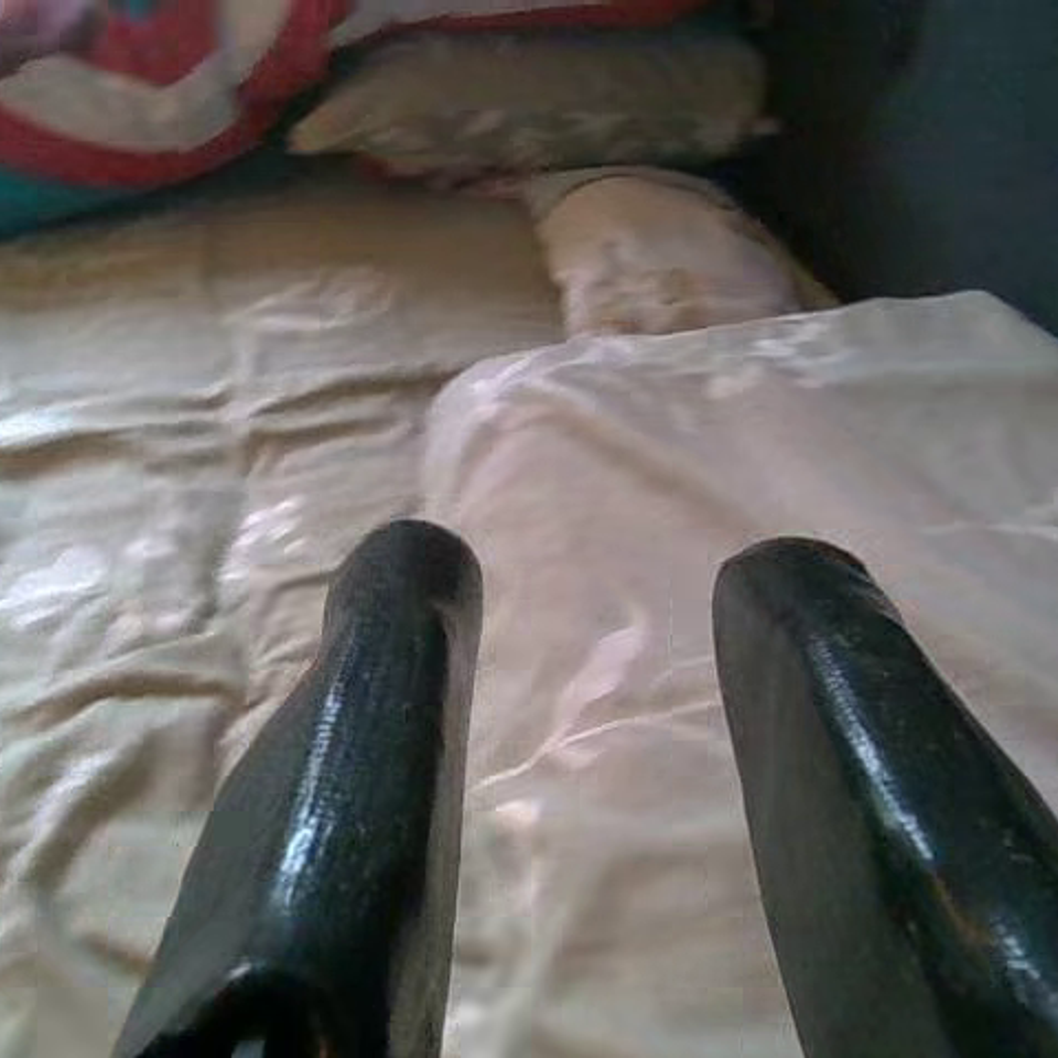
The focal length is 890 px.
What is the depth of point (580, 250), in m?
0.733
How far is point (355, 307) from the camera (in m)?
0.738
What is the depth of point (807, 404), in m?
0.444
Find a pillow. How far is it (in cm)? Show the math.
Location: (435, 104)
Endpoints: (317, 110), (762, 95)
Span in pixels = √((762 − 317)² + (110 − 95)²) = 445 px
Physical span ≈ 40.9 cm
Depth = focal length × physical span / span in pixels = 890 × 40.9 / 445 = 81.8 cm
